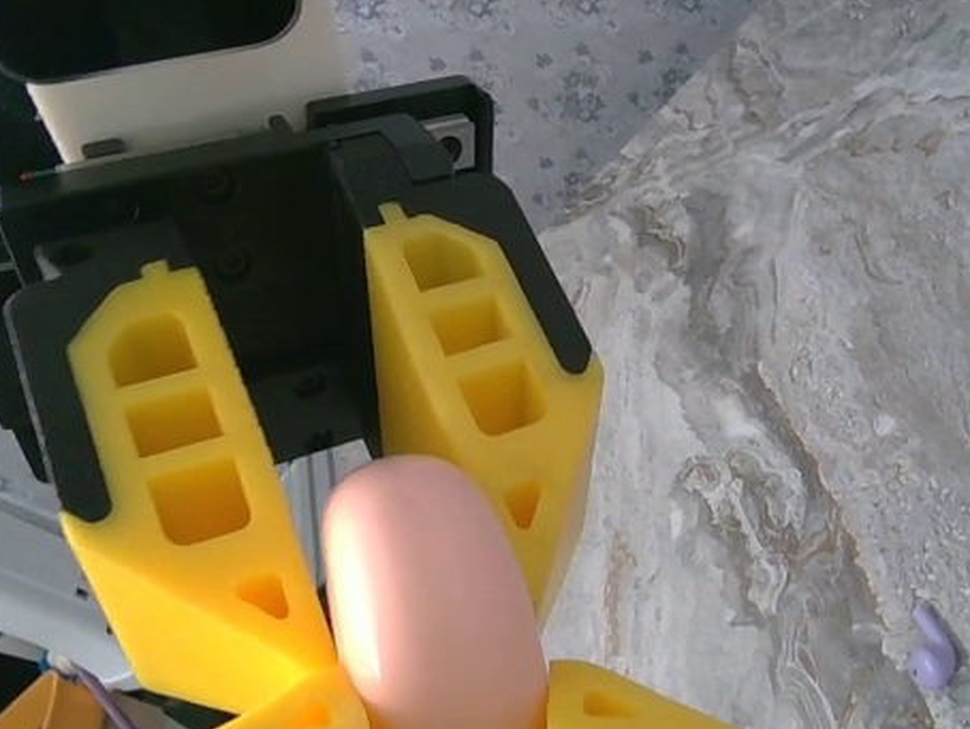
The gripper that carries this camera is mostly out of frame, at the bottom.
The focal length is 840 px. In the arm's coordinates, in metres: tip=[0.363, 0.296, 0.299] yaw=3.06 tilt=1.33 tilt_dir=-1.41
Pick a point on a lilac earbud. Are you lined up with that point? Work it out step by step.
Lilac earbud: at (932, 657)
Where the gripper would land if lowered vertically: (458, 712)
Gap right in the picture ~ -0.010 m (as if seen from straight overhead; perspective puts the point's pixel right of the landing spot)
Gap up in the picture ~ 0.110 m
Picture right, in the arm's axes = (cos(yaw), sin(yaw)) = (cos(3.06), sin(3.06)) = (-0.997, 0.082)
Picture up, in the arm's axes = (-sin(yaw), cos(yaw)) = (-0.082, -0.997)
Move = gap right * picture right + gap up * picture up = -0.010 * (-0.997, 0.082) + 0.110 * (-0.082, -0.997) = (0.001, -0.110) m
New position = tip + move = (0.363, 0.296) + (0.001, -0.110) = (0.364, 0.186) m
Length of the move = sqrt(0.001**2 + (-0.110)**2) = 0.110 m
Lined up (within 0.02 m)? 0.110 >= 0.02, so no
